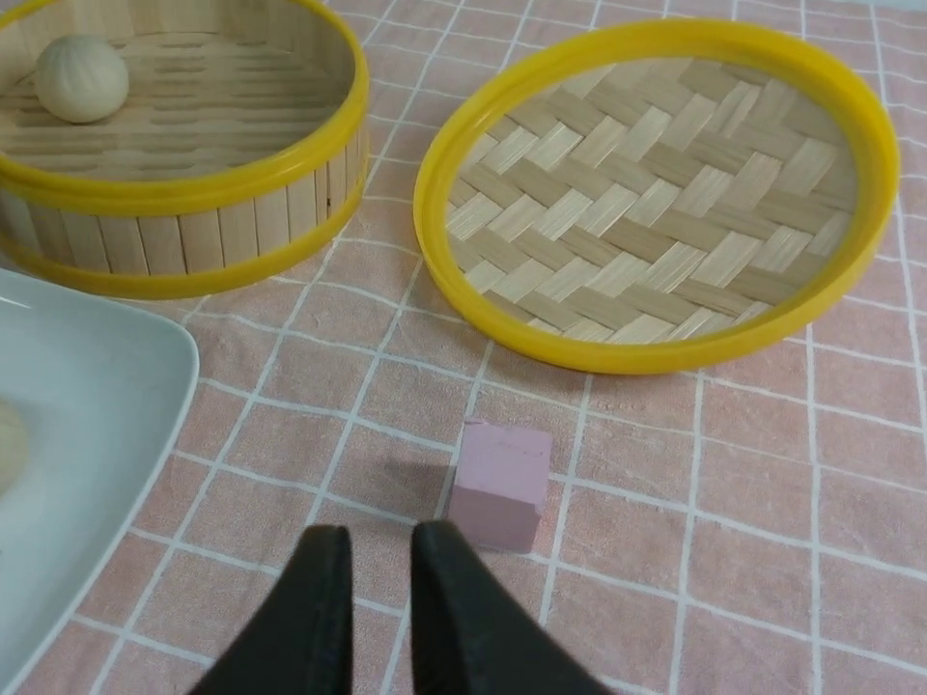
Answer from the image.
Compute the depth of the pink cube in camera coordinates.
Options: 178 mm | 323 mm
Answer:
323 mm
Set the gripper width for the pink cube: how wide is it?
Options: 34 mm | 73 mm
Answer:
34 mm
How long would the pink cube be if I held it up to a ruler?
Options: 76 mm | 121 mm | 192 mm | 48 mm
Answer:
48 mm
